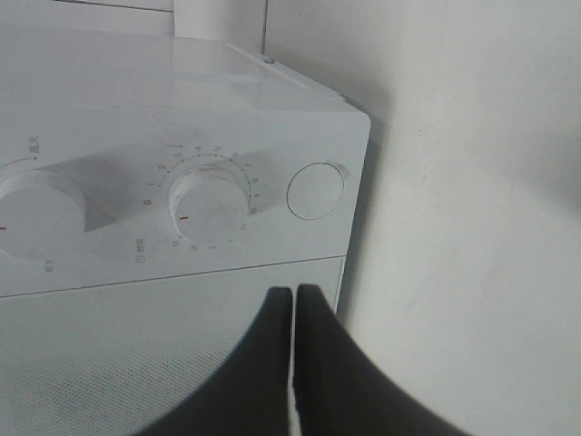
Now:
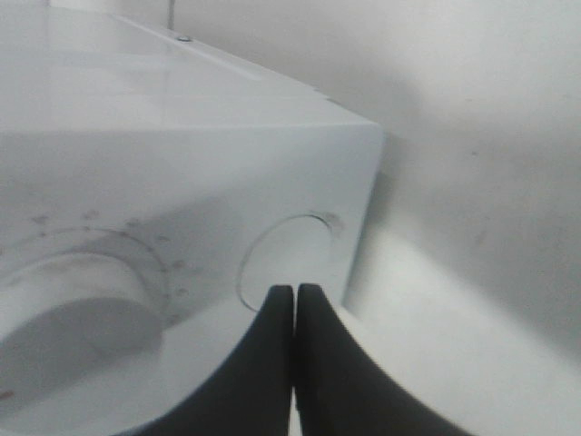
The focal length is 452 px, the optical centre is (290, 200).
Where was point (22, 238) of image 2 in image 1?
[191, 156]
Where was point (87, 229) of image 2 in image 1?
[216, 155]
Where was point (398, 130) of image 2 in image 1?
[388, 119]
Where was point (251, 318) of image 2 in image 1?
[293, 219]
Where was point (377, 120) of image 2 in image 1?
[378, 114]
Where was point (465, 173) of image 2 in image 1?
[417, 141]
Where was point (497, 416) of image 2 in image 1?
[428, 280]
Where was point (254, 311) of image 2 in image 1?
[295, 215]
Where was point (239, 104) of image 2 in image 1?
[291, 102]
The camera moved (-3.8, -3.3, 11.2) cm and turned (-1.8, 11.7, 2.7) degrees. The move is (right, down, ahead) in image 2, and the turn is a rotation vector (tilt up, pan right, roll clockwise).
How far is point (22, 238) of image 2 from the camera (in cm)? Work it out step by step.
Match in image 1: (191, 156)
Lens distortion: small
Corrected for the turn = (191, 156) rotated by (1.8, -11.7, -2.7) degrees = (85, 145)
Disparity in y = 145 - 238 = -93 px
Pixels from centre = 145 - 200 = -55 px
Depth = (focal length × move down - pixels from centre × move ahead) / disparity = (452 × (-3.3) - (-55) × 11.2) / (-93) = (-1491.6 - (-616)) / (-93) = -875.6 / (-93) = 9.4 cm
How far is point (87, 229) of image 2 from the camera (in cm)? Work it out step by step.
Match in image 1: (216, 155)
Lens distortion: small
Corrected for the turn = (216, 155) rotated by (1.8, -11.7, -2.7) degrees = (113, 144)
Disparity in y = 144 - 229 = -85 px
Pixels from centre = 144 - 200 = -56 px
Depth = (focal length × move down - pixels from centre × move ahead) / disparity = (452 × (-3.3) - (-56) × 11.2) / (-85) = (-1491.6 - (-627.2)) / (-85) = -864.4 / (-85) = 10.2 cm
